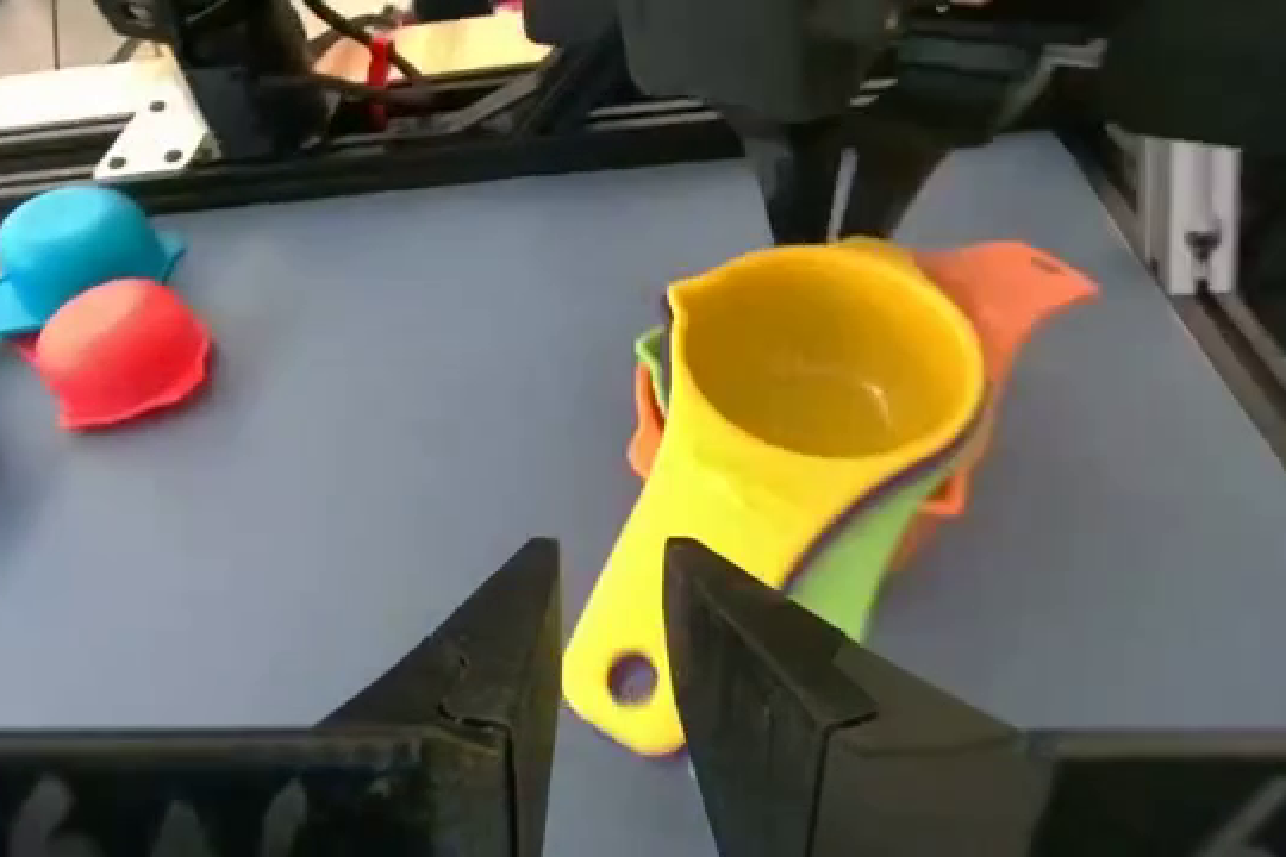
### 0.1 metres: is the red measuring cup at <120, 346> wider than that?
No

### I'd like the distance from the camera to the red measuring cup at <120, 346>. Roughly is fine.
0.28 metres

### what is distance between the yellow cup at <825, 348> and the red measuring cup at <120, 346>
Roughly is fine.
0.24 metres

